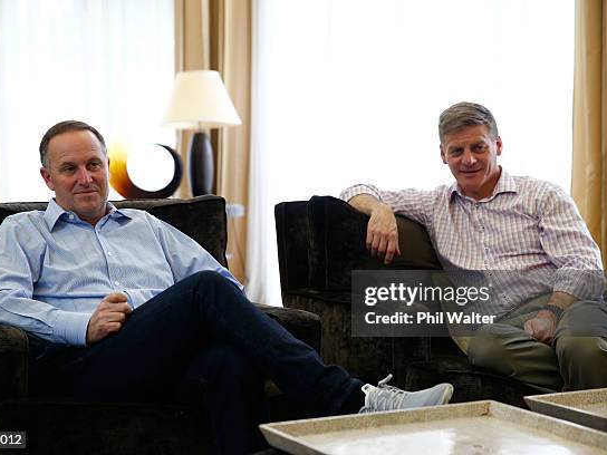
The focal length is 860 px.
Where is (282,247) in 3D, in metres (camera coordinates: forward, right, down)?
(2.81, -0.07, 0.06)

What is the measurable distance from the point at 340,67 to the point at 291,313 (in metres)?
2.92

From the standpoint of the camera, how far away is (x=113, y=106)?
5.26 meters

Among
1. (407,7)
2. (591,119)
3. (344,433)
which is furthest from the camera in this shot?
(407,7)

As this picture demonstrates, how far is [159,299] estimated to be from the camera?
2018 mm

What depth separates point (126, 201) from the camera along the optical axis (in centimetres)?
262

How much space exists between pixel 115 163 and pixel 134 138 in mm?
1017

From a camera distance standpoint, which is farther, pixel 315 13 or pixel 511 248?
pixel 315 13

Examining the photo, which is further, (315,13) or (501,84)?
(315,13)

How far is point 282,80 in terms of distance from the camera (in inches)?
205

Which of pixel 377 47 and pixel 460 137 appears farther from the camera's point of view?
pixel 377 47

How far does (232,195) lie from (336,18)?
1271mm

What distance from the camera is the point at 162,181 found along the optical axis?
14.1ft

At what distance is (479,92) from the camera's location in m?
4.37

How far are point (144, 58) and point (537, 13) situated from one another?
2.43 m

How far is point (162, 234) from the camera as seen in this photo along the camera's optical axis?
245 cm

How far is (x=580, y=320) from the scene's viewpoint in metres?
2.27

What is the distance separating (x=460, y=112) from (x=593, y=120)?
59.4 inches

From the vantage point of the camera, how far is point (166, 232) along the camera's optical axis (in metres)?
2.47

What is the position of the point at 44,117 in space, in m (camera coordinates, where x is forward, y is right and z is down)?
(5.08, -1.54, -0.65)

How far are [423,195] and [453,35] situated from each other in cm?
195

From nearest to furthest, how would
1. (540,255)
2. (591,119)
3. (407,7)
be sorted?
(540,255) → (591,119) → (407,7)

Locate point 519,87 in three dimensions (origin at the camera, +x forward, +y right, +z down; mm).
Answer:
(4224, 1056, -685)
